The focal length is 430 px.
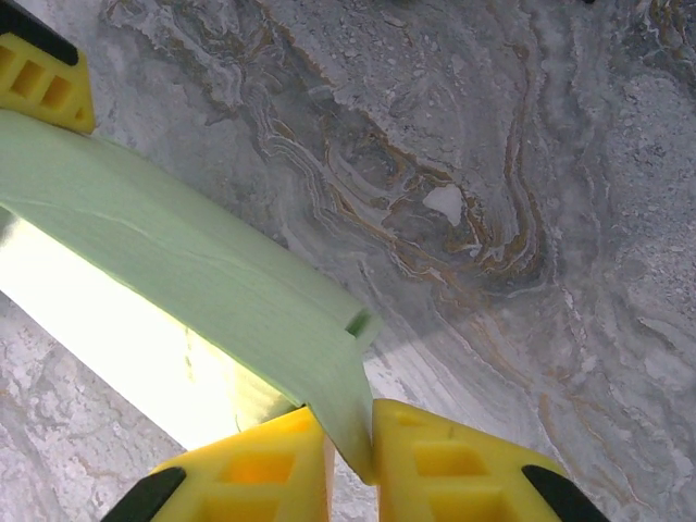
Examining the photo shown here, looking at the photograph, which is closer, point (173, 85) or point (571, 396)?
point (571, 396)

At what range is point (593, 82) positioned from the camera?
0.720 ft

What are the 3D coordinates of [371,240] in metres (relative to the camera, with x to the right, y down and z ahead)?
(0.011, -0.011, 0.218)

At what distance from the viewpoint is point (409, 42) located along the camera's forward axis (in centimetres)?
22.8

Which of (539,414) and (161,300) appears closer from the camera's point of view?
(161,300)

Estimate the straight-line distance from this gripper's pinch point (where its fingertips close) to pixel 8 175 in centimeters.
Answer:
9.9

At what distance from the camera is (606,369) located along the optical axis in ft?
0.670

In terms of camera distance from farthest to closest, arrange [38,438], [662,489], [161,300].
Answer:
1. [38,438]
2. [662,489]
3. [161,300]

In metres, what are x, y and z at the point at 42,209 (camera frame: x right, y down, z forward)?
(-0.070, -0.012, 0.095)

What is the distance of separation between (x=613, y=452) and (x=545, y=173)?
139 millimetres

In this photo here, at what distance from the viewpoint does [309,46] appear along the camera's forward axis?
0.231 meters

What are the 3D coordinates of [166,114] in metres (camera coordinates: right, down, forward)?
(-0.100, -0.081, 0.232)

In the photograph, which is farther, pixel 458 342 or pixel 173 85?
pixel 173 85

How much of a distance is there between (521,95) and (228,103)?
0.156 metres

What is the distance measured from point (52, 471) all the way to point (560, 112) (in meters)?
0.320

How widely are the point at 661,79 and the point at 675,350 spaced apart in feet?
0.452

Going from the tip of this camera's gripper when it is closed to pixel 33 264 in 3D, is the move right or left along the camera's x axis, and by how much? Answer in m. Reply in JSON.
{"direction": "left", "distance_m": 0.080}

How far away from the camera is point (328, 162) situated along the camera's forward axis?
22.4cm

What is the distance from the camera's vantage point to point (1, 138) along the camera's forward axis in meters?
0.108

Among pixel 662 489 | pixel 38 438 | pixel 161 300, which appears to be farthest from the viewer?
pixel 38 438

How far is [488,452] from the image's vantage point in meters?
0.068

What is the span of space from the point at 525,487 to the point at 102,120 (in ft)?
0.864

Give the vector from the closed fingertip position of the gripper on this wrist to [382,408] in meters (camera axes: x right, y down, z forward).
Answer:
(0.006, -0.006, -0.008)

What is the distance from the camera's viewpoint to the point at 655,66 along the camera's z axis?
0.716 feet

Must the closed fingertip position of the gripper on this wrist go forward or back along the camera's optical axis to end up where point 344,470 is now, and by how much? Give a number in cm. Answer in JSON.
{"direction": "forward", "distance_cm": 11.4}

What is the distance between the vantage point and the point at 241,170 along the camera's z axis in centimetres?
22.6

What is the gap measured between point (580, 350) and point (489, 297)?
5.0 centimetres
